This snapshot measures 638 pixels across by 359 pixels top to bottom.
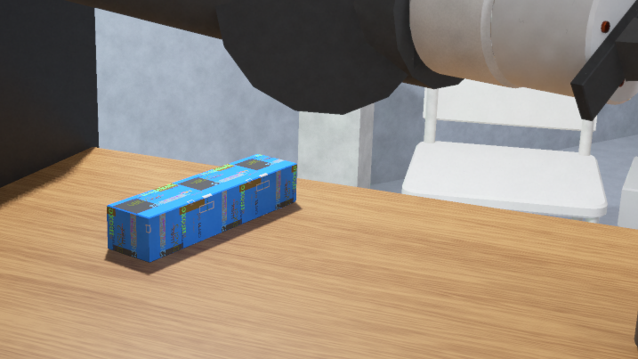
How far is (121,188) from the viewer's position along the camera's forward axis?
93.9cm

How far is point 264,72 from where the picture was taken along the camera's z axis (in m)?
0.52

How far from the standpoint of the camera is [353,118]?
2.74 metres

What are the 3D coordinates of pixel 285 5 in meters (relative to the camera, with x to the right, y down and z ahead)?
(-0.016, -0.084, 0.510)

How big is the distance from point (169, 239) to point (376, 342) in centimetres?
20.2

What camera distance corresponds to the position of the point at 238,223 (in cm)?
85.7

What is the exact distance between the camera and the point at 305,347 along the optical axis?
656mm

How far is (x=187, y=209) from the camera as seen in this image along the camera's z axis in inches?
31.50

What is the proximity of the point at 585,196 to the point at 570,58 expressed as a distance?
6.247ft

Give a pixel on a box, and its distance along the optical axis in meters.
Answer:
[199, 207], 0.812 meters

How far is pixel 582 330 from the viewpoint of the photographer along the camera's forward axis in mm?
693

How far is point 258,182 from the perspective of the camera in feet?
2.85

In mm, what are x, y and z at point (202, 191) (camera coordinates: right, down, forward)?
(-92, 9, 828)

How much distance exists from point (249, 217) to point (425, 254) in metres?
0.15

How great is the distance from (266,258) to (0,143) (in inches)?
11.26

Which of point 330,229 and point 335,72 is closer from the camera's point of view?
point 335,72
